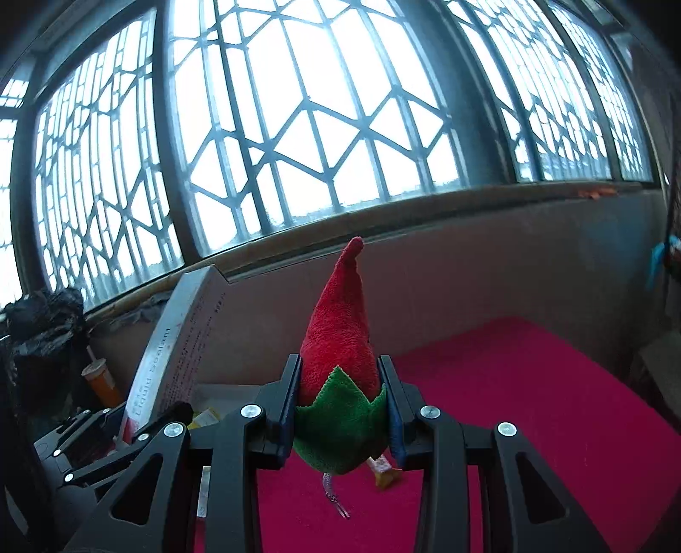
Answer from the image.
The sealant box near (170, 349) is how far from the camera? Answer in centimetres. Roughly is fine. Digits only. 15
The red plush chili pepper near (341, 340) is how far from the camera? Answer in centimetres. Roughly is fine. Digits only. 12
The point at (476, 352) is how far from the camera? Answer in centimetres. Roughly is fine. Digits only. 46
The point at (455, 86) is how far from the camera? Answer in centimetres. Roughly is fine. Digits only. 53
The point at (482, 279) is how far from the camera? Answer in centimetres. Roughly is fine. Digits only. 51
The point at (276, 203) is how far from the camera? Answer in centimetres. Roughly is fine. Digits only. 66
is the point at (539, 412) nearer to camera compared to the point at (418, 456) no
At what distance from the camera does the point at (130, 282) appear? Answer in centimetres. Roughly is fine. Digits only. 69
